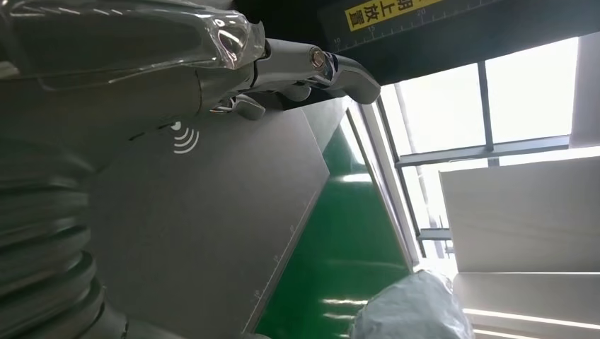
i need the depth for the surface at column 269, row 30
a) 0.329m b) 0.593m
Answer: a) 0.329m
